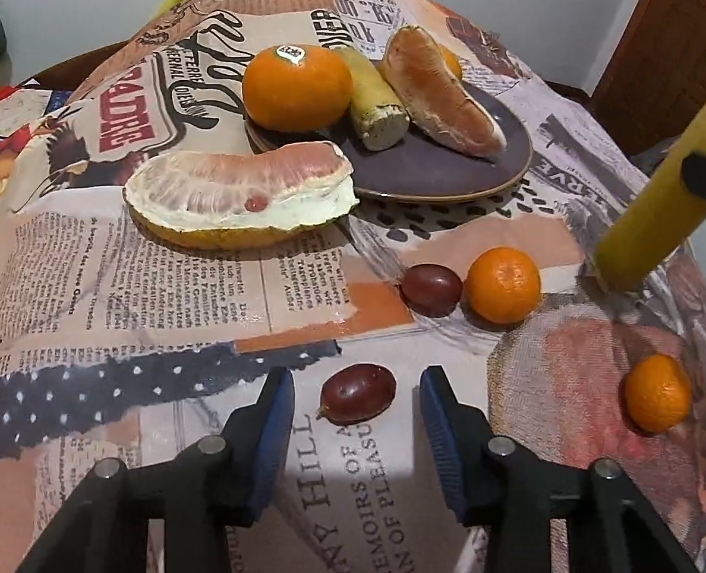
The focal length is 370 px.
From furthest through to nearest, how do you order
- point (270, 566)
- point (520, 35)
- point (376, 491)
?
point (520, 35) → point (376, 491) → point (270, 566)

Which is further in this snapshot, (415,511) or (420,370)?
(420,370)

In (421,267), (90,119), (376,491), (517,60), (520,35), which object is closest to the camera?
(376,491)

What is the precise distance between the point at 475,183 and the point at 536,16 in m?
1.91

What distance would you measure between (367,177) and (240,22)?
1.073 ft

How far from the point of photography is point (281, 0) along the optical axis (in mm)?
375

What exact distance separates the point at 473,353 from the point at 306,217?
0.09 m

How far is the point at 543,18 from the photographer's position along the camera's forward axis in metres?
1.31

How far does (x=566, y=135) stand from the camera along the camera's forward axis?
29.3 cm

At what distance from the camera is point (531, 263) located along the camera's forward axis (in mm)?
149

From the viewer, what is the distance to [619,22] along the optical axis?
1.26m

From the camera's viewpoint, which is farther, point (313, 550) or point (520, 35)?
point (520, 35)

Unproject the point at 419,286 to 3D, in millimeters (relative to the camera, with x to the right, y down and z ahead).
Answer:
(29, 0, 155)

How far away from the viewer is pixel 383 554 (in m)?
0.10

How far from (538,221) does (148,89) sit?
1.002ft

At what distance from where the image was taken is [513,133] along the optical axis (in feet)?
0.76

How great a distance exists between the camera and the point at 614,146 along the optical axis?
31.6 cm

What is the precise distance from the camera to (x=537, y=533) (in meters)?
0.05

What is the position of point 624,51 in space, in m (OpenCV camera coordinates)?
(1.561, -1.356, 1.325)

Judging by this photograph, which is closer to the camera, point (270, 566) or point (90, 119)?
point (270, 566)

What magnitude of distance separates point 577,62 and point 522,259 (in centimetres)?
234.8

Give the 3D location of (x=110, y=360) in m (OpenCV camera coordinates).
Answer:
(-0.095, 0.029, 0.119)

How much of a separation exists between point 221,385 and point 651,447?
0.643ft
